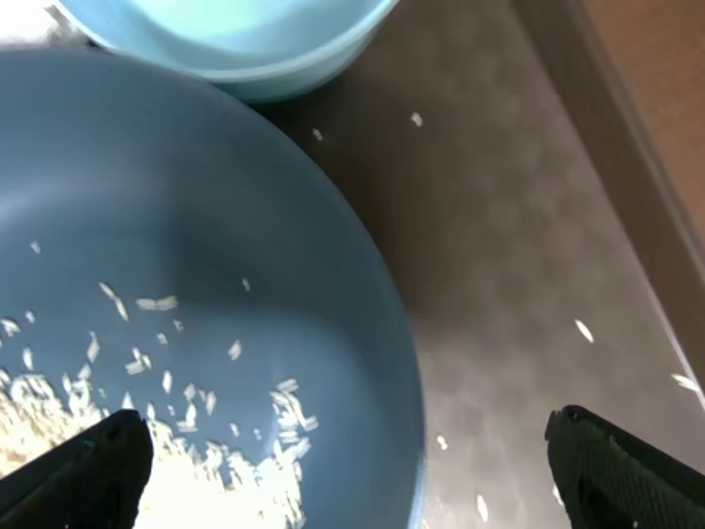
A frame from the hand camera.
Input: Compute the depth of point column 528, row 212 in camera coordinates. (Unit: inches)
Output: Close to 6.9 inches.
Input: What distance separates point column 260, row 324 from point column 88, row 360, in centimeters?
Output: I get 6.1 centimeters.
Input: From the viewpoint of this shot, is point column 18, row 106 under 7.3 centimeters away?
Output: No.
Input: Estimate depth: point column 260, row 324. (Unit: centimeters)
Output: Around 16.7 centimeters.
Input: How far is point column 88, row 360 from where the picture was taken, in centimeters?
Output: It's about 16.4 centimeters away.
